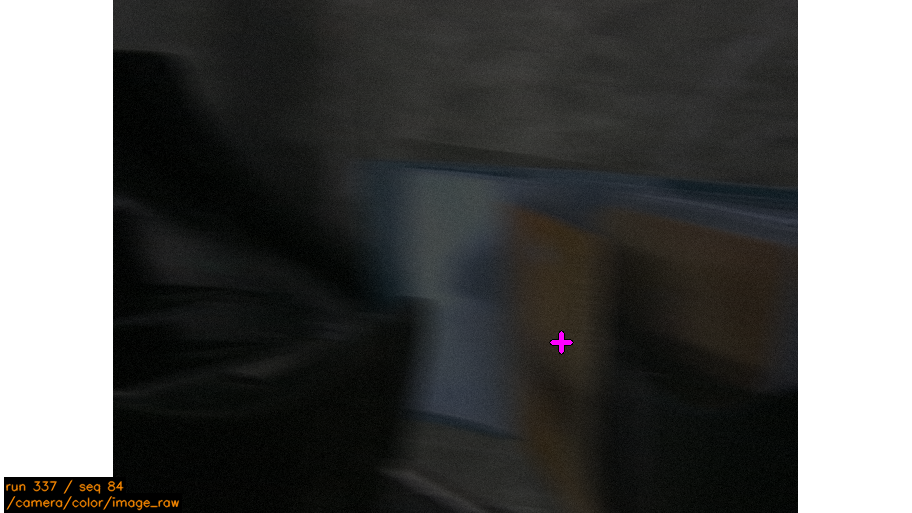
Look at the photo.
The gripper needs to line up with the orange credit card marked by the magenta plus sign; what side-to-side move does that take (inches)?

Right: 0.7 in

